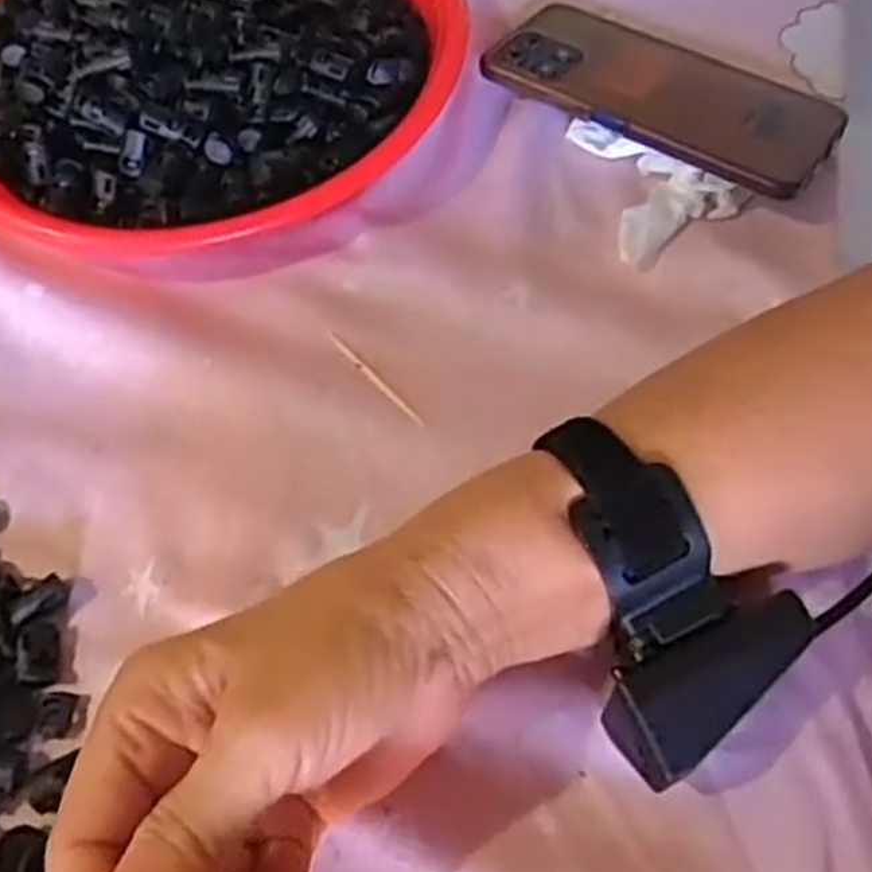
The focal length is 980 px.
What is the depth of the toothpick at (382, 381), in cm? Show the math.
Opposite edges: (328, 334), (423, 426)
True size across the view ~ 5.3 cm
Size in the image = sqrt((423 - 328)**2 + (426 - 334)**2) = 132 px
Depth = focal length * true size / size in the image = 980 * 5.3 / 132 = 39.3 cm
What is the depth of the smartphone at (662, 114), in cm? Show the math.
Opposite edges: (502, 40), (826, 158)
True size across the view ~ 16.3 cm
Size in the image = sqrt((826 - 502)**2 + (158 - 40)**2) = 345 px
Depth = focal length * true size / size in the image = 980 * 16.3 / 345 = 46.3 cm
